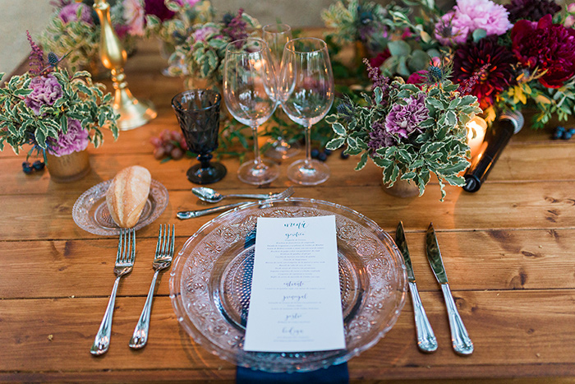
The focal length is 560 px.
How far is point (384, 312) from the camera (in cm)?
68.2
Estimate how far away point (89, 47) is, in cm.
122.8
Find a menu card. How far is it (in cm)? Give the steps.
Pixel: (295, 286)
Endpoints: (293, 350), (298, 217)
Size in the image = sqrt((298 - 293)^2 + (350 - 217)^2) = 133 px
True size ≈ 17.3 cm
Distance = focal length * true size / size in the image = 560 * 17.3 / 133 = 72.8 cm
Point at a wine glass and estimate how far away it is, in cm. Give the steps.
Pixel: (306, 98)
Endpoints: (306, 37), (308, 183)
Size in the image = sqrt((308 - 306)^2 + (183 - 37)^2) = 146 px
True size ≈ 22.8 cm
Distance = focal length * true size / size in the image = 560 * 22.8 / 146 = 87.5 cm
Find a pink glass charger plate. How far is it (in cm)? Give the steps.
Pixel: (231, 284)
Endpoints: (170, 287), (405, 279)
Size in the image = sqrt((405 - 170)^2 + (287 - 279)^2) = 235 px
True size ≈ 30.9 cm
Distance = focal length * true size / size in the image = 560 * 30.9 / 235 = 73.6 cm
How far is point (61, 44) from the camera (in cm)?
120.7
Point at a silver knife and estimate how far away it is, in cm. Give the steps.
Pixel: (452, 308)
Endpoints: (427, 228), (465, 354)
Size in the image = sqrt((465 - 427)^2 + (354 - 228)^2) = 132 px
True size ≈ 16.7 cm
Distance = focal length * true size / size in the image = 560 * 16.7 / 132 = 70.8 cm
